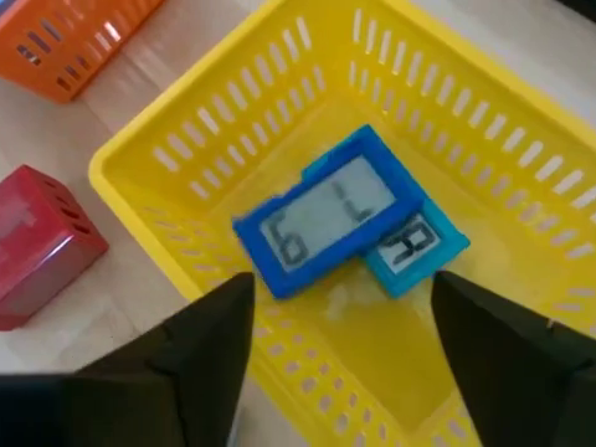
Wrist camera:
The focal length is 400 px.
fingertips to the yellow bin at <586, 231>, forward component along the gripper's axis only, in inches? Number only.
1.1
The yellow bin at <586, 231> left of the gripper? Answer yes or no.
no
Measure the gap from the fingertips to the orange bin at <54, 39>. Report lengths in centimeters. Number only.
16.8
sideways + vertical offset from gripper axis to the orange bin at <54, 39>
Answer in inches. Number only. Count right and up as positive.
(-4.8, 2.7)
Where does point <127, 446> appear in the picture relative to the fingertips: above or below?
below
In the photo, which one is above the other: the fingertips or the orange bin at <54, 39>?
the orange bin at <54, 39>
